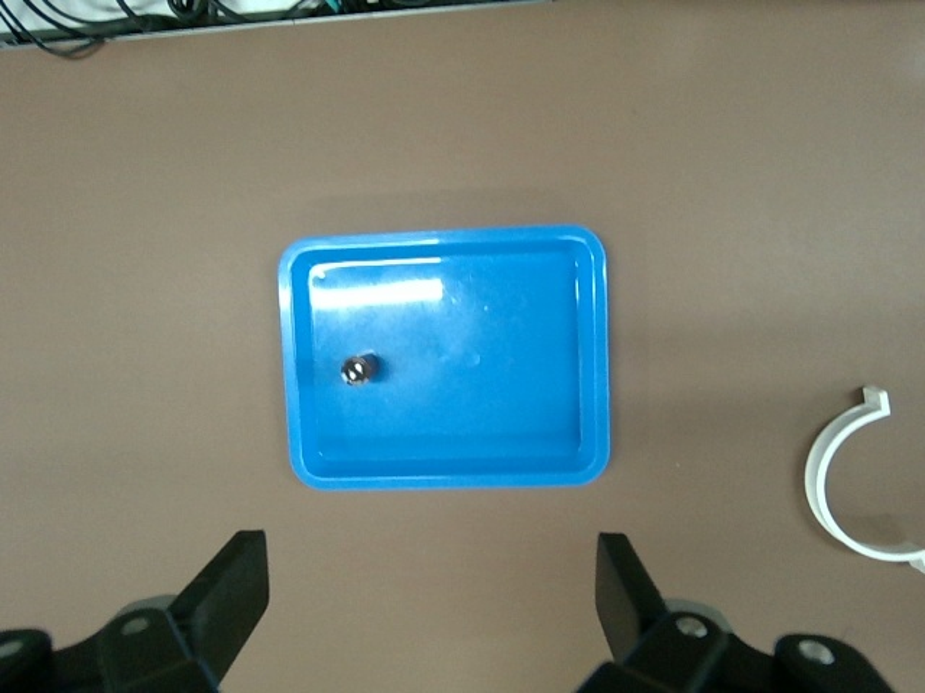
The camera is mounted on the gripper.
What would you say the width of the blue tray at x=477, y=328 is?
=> About 333 millimeters.
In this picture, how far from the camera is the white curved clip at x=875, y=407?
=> About 561 millimeters.
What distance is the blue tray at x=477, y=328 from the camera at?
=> About 594 millimeters.
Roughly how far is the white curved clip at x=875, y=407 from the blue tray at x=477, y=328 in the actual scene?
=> About 411 millimeters.
